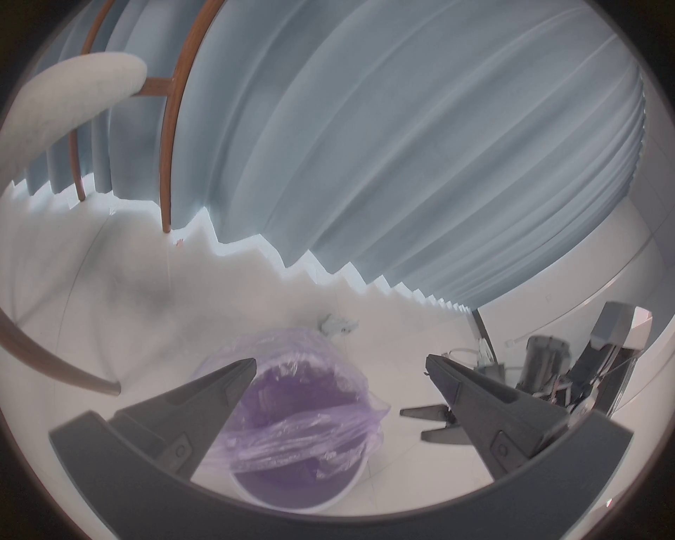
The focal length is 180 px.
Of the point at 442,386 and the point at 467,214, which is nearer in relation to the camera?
the point at 442,386

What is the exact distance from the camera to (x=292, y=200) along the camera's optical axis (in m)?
0.47

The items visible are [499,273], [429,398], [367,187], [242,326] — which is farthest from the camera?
[499,273]

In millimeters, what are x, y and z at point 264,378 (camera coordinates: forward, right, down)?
(197, -92, 134)

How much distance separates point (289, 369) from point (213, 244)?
0.45 meters

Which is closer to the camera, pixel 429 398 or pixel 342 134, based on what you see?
pixel 342 134

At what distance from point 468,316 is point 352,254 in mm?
2007

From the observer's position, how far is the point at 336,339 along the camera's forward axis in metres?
0.59

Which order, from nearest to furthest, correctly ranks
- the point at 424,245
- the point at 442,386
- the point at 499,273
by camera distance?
the point at 442,386
the point at 424,245
the point at 499,273

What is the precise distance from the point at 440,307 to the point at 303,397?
1406 millimetres

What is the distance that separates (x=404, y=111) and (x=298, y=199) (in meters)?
0.32

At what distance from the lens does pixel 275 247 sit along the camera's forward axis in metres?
0.58

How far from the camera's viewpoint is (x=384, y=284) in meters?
0.97

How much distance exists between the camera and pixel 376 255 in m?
0.72

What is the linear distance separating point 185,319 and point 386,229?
0.59 m

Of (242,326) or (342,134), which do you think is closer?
(342,134)

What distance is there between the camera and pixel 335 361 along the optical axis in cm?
26.9

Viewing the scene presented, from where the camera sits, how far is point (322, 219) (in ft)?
1.46

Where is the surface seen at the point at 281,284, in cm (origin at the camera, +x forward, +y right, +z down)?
(57.0, -18.0, 4.6)

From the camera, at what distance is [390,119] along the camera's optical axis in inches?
11.14

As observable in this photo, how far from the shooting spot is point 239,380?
7.1 centimetres

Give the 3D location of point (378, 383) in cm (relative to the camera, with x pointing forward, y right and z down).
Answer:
(58.9, 14.7, 41.2)

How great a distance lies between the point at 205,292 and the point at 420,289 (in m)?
1.12
